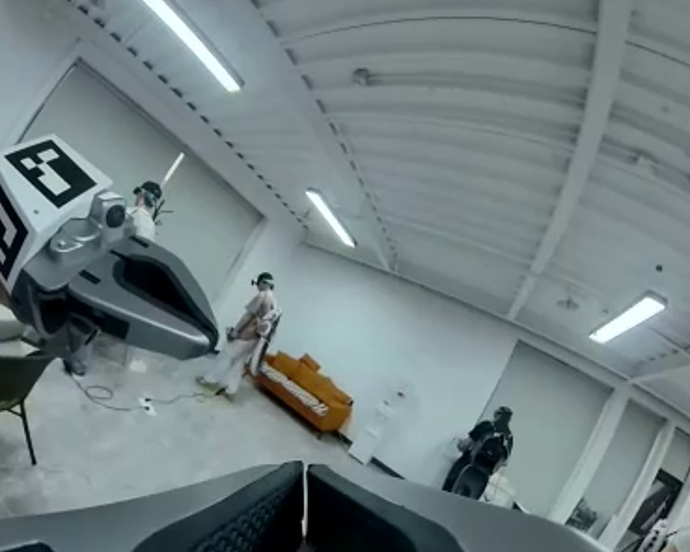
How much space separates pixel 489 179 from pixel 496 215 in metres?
0.404

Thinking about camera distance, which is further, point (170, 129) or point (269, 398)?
point (269, 398)

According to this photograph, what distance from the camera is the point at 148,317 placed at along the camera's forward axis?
0.137 meters

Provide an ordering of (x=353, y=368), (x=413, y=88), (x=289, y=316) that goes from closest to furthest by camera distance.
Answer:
(x=413, y=88) < (x=353, y=368) < (x=289, y=316)

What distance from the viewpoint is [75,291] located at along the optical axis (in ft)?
0.378

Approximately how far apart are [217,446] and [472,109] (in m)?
3.030

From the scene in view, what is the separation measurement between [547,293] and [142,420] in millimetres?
4037

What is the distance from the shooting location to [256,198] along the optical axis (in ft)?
14.060

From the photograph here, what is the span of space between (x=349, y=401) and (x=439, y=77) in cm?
384.6

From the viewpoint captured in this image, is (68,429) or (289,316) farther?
(289,316)

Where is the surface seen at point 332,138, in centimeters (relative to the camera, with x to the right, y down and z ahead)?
(-8.7, -123.1, 246.9)

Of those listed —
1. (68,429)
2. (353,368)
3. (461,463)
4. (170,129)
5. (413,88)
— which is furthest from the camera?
(353,368)

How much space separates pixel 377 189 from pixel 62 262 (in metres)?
3.022

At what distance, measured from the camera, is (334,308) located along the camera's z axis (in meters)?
4.608

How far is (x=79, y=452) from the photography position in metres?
0.945

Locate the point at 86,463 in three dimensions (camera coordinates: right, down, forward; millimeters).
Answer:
(-1374, 964, 917)

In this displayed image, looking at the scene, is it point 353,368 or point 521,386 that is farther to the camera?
point 353,368

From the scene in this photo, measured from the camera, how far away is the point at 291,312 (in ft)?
15.819

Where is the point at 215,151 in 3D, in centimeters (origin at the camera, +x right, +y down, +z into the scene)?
(-172.2, -176.6, 356.2)

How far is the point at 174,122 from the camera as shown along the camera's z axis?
10.002ft

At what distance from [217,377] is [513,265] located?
11.722 ft

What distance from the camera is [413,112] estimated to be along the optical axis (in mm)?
1858

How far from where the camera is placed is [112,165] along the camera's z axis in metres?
2.661
